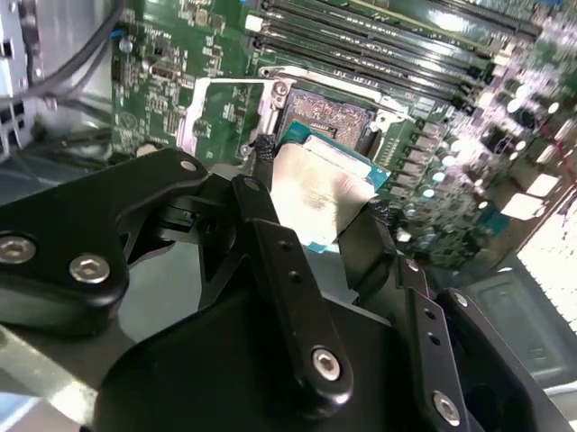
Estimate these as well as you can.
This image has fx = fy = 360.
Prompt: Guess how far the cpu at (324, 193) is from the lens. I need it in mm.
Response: 147 millimetres

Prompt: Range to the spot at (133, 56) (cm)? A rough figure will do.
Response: 22 centimetres

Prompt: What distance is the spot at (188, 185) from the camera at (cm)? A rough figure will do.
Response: 10 centimetres

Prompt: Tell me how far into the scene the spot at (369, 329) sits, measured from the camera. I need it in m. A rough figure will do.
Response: 0.08 metres

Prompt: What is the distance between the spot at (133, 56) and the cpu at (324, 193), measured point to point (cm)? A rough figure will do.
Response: 16 centimetres

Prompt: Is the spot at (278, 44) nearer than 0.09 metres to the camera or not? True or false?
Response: False

